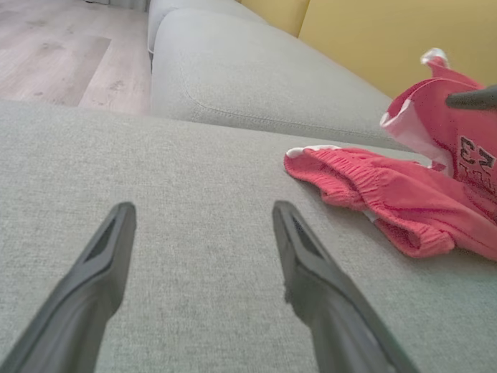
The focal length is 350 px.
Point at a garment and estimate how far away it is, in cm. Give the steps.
Location: (384, 184)
Endpoints: (396, 247), (496, 111)
Size in pixels = √((496 - 396)² + (247 - 111)²) = 169 px
Actual size ≈ 12.9 cm
Distance from the camera = focal length × actual size / size in pixels = 350 × 12.9 / 169 = 26.7 cm
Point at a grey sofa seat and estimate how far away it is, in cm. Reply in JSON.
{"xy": [241, 77], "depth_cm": 67.9}
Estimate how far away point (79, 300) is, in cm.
7.1
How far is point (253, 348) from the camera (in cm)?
16.9
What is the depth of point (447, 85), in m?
0.275
